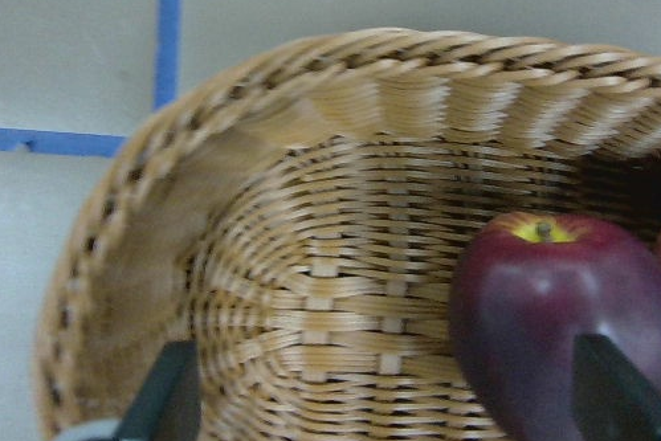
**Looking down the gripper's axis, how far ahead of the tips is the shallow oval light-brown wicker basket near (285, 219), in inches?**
3.8 in along the approach axis.

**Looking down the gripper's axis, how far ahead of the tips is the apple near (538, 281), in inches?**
1.7 in along the approach axis.

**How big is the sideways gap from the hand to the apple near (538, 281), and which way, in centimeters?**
It comes to 5.5 cm to the right.

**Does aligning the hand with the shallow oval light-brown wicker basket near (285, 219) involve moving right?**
nope

